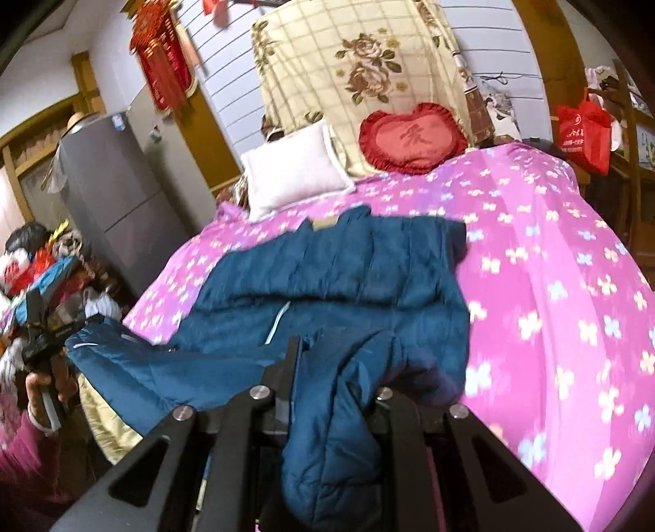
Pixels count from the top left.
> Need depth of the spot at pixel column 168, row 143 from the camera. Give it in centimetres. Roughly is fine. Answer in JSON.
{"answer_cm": 143}
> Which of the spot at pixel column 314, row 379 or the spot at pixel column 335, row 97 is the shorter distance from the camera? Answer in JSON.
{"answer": "spot at pixel column 314, row 379"}
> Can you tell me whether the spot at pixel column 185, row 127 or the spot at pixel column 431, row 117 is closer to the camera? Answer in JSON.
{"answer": "spot at pixel column 431, row 117"}
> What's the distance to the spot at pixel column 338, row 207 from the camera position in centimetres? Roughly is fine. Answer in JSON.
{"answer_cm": 74}
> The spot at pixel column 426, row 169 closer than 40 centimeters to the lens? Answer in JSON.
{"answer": false}
